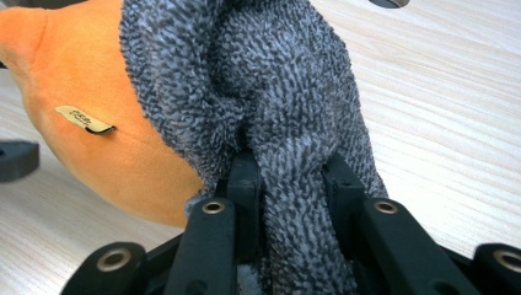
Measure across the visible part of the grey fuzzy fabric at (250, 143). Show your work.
True size ≈ 6.4 cm
Endpoints: (188, 161), (359, 113)
Size in pixels = √((359 − 188)² + (161 − 113)²) = 178 px
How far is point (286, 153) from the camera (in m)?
0.08
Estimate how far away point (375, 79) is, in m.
0.23
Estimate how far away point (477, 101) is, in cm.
22.1
